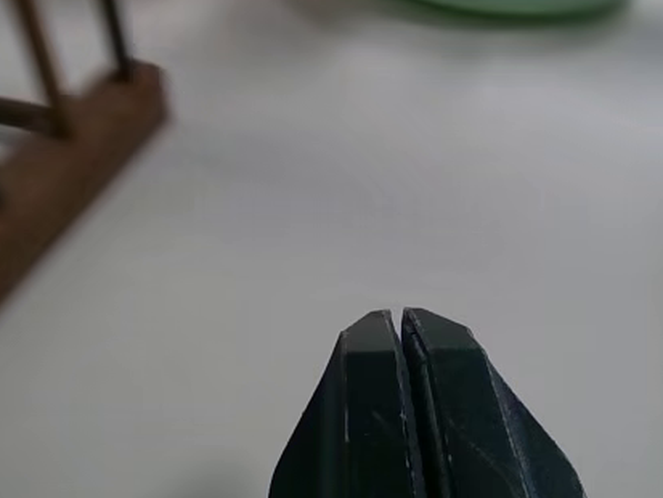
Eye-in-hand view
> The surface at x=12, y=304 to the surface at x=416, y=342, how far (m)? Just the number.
0.134
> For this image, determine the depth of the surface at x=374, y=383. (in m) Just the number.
0.073
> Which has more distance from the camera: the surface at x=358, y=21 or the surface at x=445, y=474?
surface at x=358, y=21
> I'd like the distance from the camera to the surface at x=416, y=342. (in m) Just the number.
0.081
